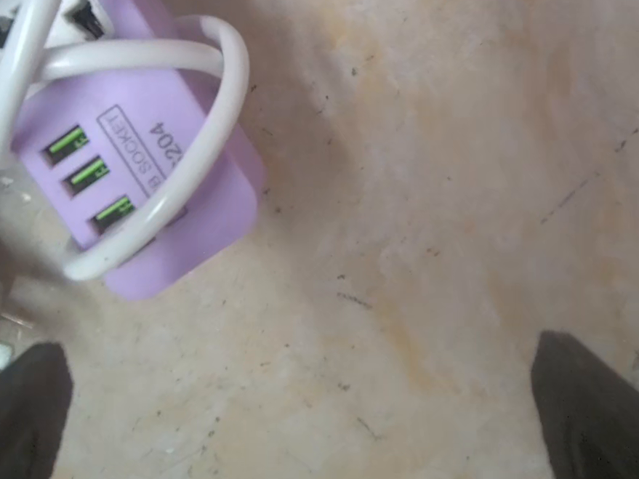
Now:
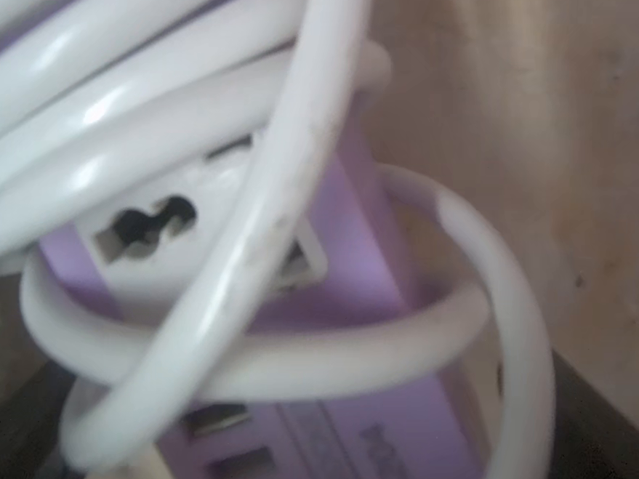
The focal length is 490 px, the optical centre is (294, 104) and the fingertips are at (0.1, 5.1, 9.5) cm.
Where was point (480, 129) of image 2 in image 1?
out of view
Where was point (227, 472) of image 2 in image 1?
[80, 184]
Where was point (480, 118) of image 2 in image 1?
out of view
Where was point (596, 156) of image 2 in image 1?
out of view
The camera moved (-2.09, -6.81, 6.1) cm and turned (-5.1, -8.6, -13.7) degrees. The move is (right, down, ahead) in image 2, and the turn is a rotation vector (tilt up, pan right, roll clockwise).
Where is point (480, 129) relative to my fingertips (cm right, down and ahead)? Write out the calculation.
In image 1: out of view, so can't triangulate
Depth by eye ≈ 12.9 cm
Right of the camera = (x - centre x) * depth / focal length = (480 - 294) * 12.9 / 490 = 4.9 cm
Down from the camera = (y - centre y) * depth / focal length = (129 - 104) * 12.9 / 490 = 0.7 cm
From the fingertips = (right, down, depth) - fingertips = (4.9, 0.7, 12.9) - (0.1, 5.1, 9.5) = (4.8, -4.4, 3.4) cm
Between the fingers? no
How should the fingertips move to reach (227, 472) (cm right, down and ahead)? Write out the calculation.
In image 1: (80, 184)
Lens distortion: small
With the camera's turn undone = (80, 184) rotated by (5.1, 8.6, 13.7) degrees = (156, 96)
Shift in y = 96 - 472 = -376 px
Pixels from centre = 96 - 104 = -8 px
Depth = (focal length * move down - pixels from centre * move ahead) / shift = (490 * (-6.81) - (-8) * 6.1) / (-376) = (-3336.9 - (-48.8)) / (-376) = -3288.1 / (-376) = 8.7 cm
Right of the camera ≈ -1.2 cm
Down from the camera ≈ 6.2 cm
From the fingertips = (right, down, depth) - fingertips = (-1.2, 6.2, 8.7) - (0.1, 5.1, 9.5) = (-1.3, 1.1, -0.8) cm
Between the fingers? yes
